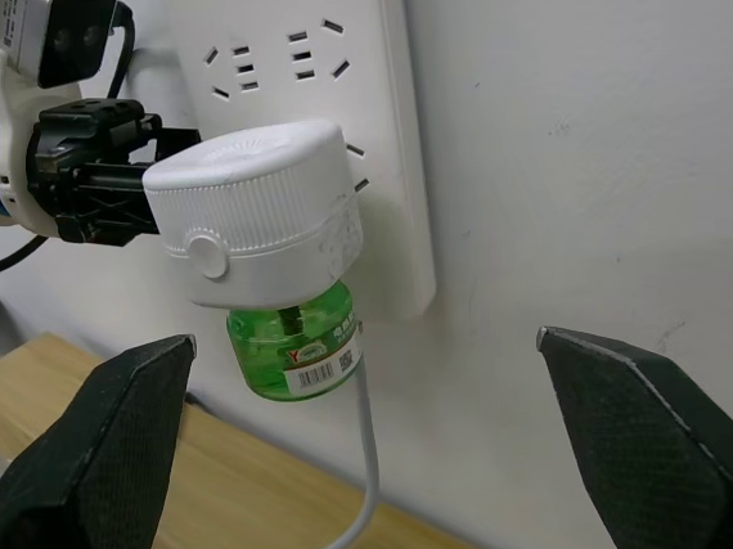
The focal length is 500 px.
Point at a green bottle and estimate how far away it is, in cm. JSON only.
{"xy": [297, 352], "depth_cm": 16.5}
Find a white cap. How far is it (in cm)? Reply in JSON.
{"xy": [255, 205], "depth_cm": 13.4}
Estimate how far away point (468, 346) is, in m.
0.24
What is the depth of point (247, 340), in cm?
16.6
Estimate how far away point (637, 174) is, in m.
0.17
